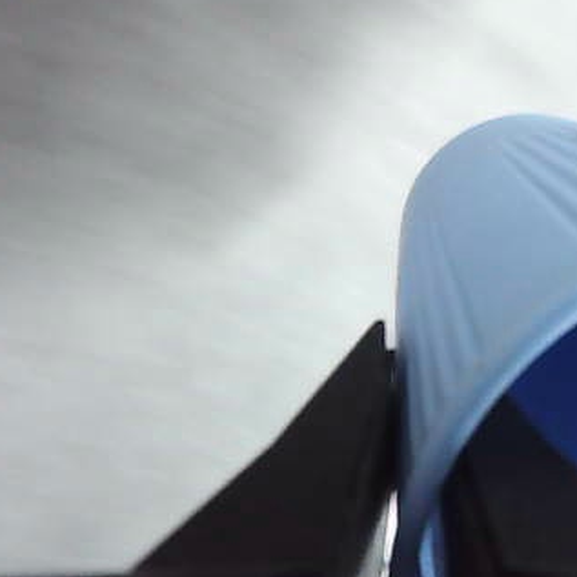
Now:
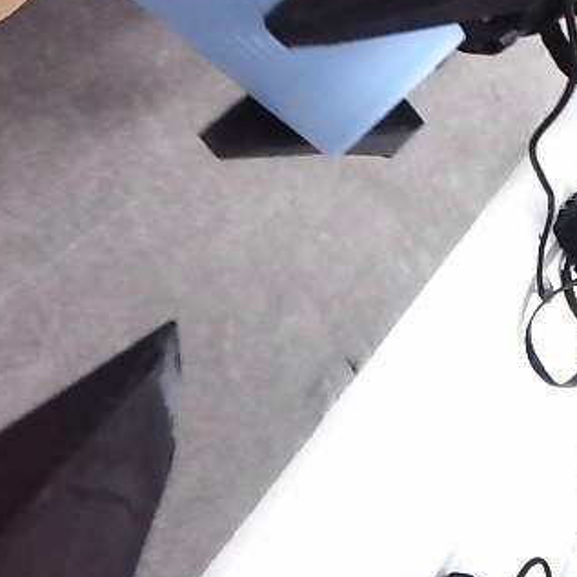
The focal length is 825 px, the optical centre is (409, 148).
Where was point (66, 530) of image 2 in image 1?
on the gripper
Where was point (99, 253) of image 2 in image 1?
out of view
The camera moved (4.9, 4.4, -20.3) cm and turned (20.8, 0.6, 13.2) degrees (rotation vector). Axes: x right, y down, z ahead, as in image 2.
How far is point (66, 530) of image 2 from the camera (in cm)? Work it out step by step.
Match in image 1: it moves with the camera, so can't triangulate
Depth ≈ 8.7 cm
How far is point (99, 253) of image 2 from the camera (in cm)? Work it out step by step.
Match in image 1: out of view, so can't triangulate
Depth ≈ 35.5 cm
